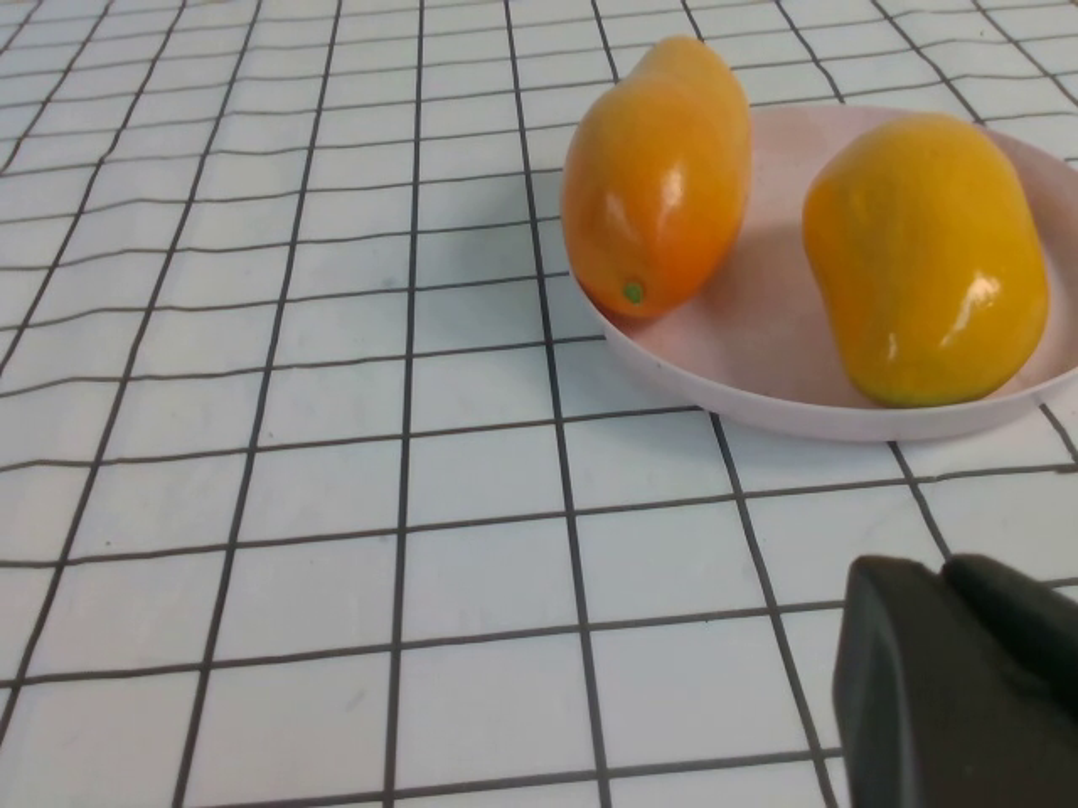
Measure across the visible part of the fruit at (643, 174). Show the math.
Real span ~ 6.1 cm
Edge pixels: (565, 164), (748, 188)
Apparent span = sqrt((748 - 565)**2 + (188 - 164)**2) = 185 px
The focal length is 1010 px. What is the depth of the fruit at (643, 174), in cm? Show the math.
Depth = focal length * real span / apparent span = 1010 * 6.1 / 185 = 33.3 cm
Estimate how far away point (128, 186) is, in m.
0.455
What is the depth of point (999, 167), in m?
0.298
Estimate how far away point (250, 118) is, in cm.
49.7
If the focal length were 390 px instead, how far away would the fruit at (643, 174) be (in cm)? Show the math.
Depth = focal length * real span / apparent span = 390 * 6.1 / 185 = 12.9 cm
